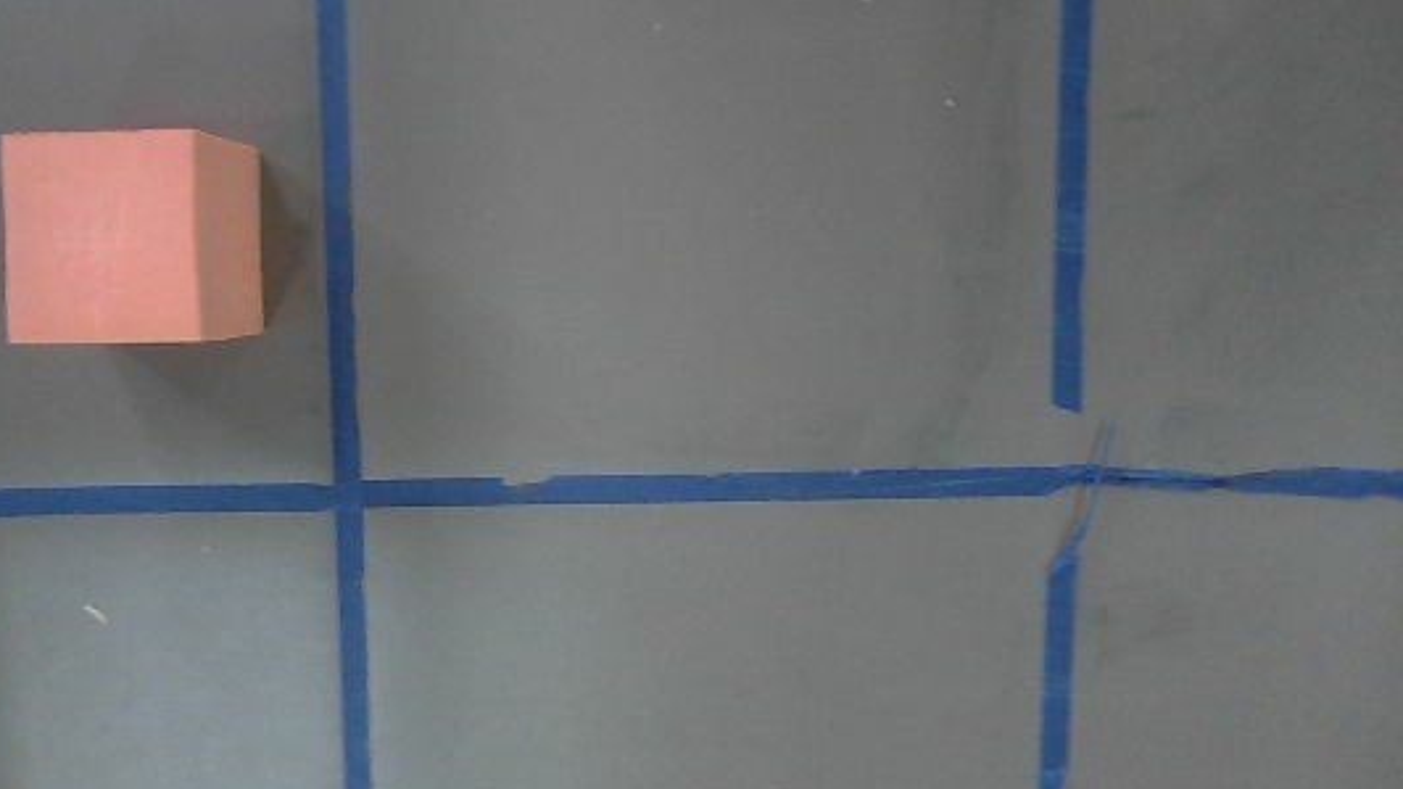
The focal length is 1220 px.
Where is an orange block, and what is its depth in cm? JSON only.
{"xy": [133, 222], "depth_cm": 35.7}
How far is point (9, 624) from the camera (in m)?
0.44
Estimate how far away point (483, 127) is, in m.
0.41
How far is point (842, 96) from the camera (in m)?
0.40
